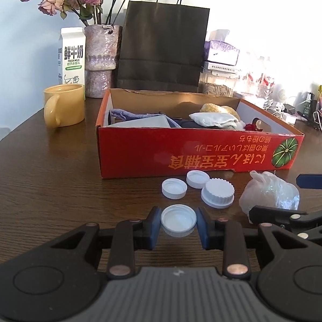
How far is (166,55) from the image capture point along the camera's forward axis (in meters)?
0.551

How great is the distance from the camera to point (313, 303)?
1.26 inches

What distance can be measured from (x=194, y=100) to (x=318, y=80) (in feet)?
2.435

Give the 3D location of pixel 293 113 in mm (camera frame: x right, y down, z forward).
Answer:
(570, -212, 709)

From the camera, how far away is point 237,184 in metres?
0.265

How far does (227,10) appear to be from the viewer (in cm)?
54.9

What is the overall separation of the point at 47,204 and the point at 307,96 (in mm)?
995

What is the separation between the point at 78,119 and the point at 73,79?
20.1 centimetres

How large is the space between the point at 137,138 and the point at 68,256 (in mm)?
173

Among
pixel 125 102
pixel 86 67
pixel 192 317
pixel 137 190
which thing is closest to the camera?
pixel 192 317

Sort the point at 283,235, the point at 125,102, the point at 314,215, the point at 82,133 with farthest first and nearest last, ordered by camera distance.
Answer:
the point at 125,102 → the point at 82,133 → the point at 314,215 → the point at 283,235

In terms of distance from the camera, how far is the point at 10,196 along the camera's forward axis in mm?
200

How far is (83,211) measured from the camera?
0.202 m

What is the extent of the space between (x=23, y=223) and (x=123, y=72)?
52.6cm

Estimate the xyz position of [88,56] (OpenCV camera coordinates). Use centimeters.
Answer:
(-22.7, -31.7, 52.3)

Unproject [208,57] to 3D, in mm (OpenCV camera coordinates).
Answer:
(136, -310, 526)

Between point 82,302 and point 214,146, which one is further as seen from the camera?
point 214,146

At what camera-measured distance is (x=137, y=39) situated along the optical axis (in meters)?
0.526

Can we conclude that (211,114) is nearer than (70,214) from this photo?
No

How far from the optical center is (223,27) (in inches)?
23.09

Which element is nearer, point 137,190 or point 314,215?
point 314,215

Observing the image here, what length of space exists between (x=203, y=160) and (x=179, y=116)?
226 millimetres

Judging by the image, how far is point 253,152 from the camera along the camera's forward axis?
10.74 inches
